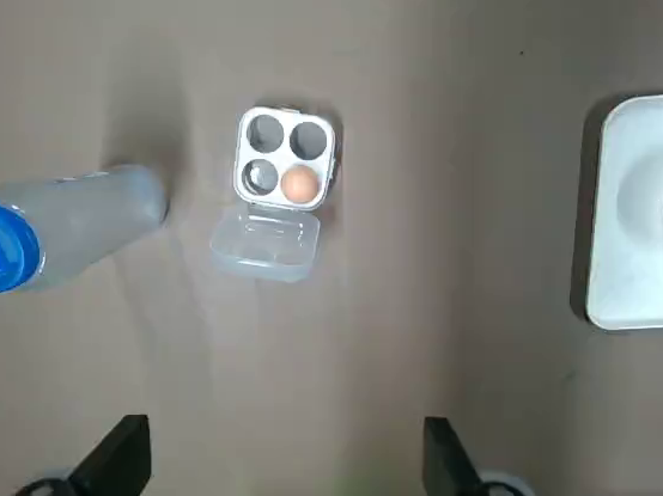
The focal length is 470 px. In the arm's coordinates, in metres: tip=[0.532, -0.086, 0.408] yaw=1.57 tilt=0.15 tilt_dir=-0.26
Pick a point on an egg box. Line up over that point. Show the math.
Egg box: pixel (266, 237)
Where the gripper would land: (326, 224)
Gap right in the picture ≈ -0.060 m
Gap up in the picture ≈ -0.002 m
Picture right, in the arm's axes = (cos(yaw), sin(yaw)) = (cos(1.57), sin(1.57)) = (0.001, 1.000)
Picture up, in the arm's axes = (-sin(yaw), cos(yaw)) = (-1.000, 0.001)
Move = gap right × picture right + gap up × picture up = -0.060 × (0.001, 1.000) + (-0.002) × (-1.000, 0.001) = (0.002, -0.060) m
Target = tip + move = (0.532, -0.086) + (0.002, -0.060) = (0.534, -0.146) m
Distance to move = √(0.002² + (-0.060)²) = 0.060 m
Already lined up (within 0.02 m)? 0.060 ≥ 0.02, so no
